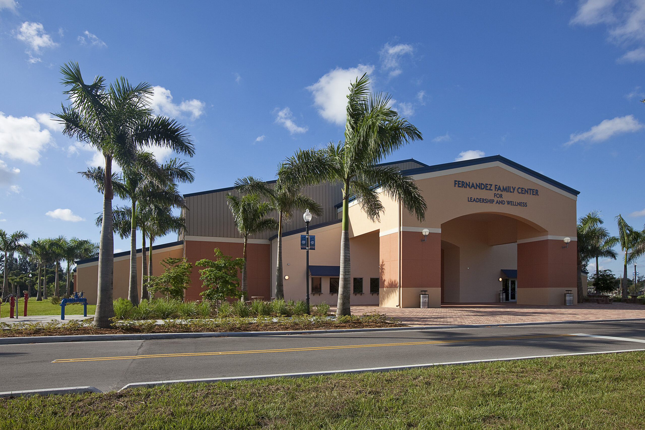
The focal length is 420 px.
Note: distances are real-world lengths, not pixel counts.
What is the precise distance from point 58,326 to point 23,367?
6.15m

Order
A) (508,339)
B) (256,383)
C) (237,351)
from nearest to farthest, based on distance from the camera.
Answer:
(256,383) → (237,351) → (508,339)

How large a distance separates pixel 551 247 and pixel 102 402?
2752cm

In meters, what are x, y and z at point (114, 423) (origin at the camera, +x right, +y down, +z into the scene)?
(-2.22, 2.21, 4.44)

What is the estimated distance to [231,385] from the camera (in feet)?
19.1

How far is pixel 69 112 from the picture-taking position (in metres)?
14.1

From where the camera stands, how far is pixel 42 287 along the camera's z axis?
69500mm

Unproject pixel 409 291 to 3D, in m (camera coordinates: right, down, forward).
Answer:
(4.73, 4.13, 22.69)

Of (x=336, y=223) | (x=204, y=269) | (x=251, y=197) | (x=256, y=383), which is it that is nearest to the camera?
(x=256, y=383)

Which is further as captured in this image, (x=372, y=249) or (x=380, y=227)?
(x=372, y=249)

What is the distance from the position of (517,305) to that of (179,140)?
2242 centimetres

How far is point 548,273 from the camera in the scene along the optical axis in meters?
26.3

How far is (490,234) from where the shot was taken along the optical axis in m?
31.9

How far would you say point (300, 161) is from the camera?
53.2 feet

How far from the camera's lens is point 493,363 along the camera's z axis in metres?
7.57

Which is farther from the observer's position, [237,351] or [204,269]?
[204,269]

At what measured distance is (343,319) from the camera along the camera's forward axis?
14359mm

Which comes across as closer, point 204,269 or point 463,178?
point 204,269

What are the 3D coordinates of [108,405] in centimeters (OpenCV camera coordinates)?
(-254, 226, 496)

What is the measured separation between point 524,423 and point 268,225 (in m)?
22.3

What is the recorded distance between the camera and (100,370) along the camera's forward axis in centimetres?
707

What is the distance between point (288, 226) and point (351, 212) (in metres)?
6.09

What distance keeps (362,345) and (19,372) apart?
6.83m
